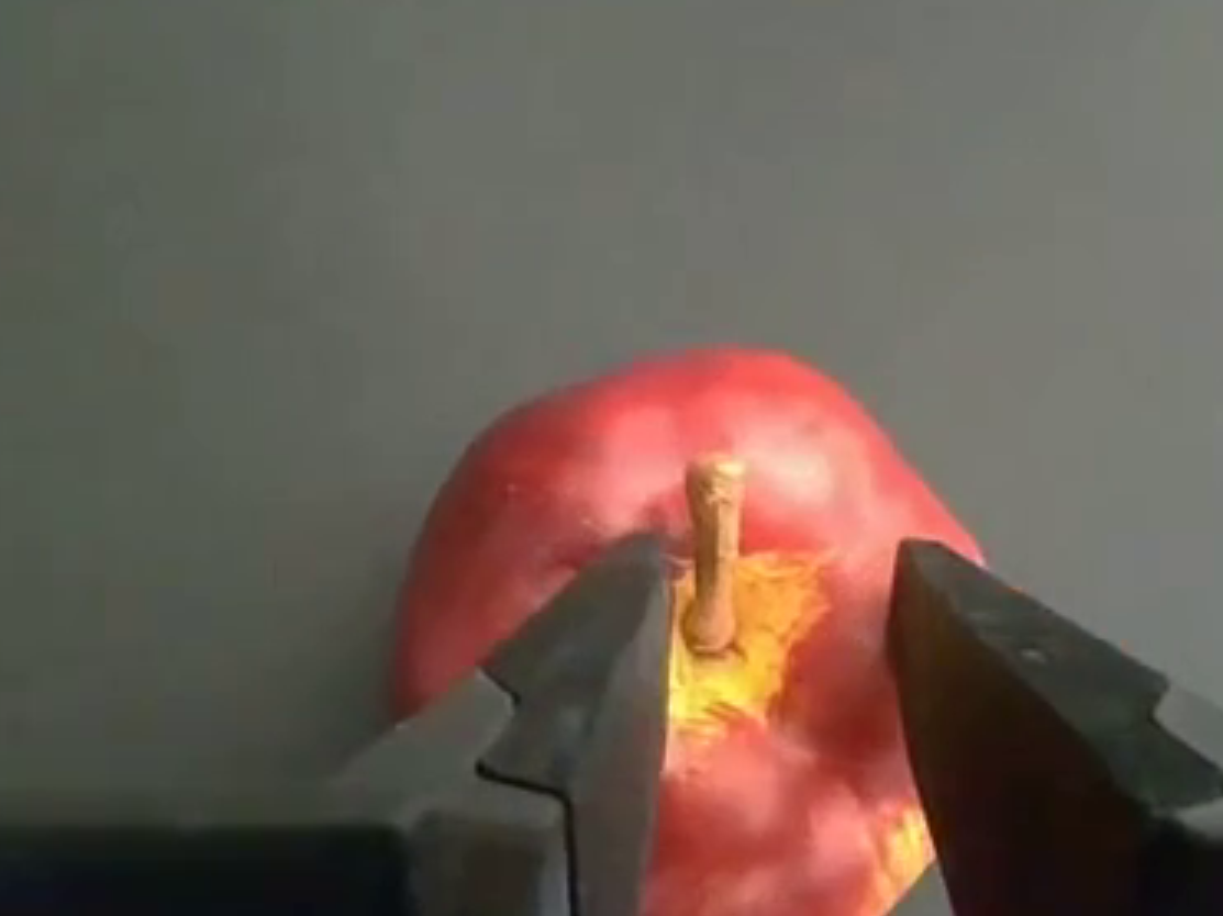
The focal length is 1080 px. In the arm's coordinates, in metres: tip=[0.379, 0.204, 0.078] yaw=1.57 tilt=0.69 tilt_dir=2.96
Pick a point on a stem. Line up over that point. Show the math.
Stem: at (713, 551)
Going straight down, the gripper lands at: (797, 576)
Gap right in the image ≈ -0.010 m
Gap up in the image ≈ 0.001 m
Image right, in the arm's axes = (cos(yaw), sin(yaw)) = (cos(1.57), sin(1.57)) = (0.001, 1.000)
Image up, in the arm's axes = (-sin(yaw), cos(yaw)) = (-1.000, 0.001)
Move = gap right × image right + gap up × image up = -0.010 × (0.001, 1.000) + 0.001 × (-1.000, 0.001) = (-0.001, -0.010) m
Target = tip + move = (0.379, 0.204) + (-0.001, -0.010) = (0.378, 0.194) m
Distance to move = √((-0.001)² + (-0.010)²) = 0.010 m
Already lined up (within 0.02 m)? 0.010 < 0.02, so yes
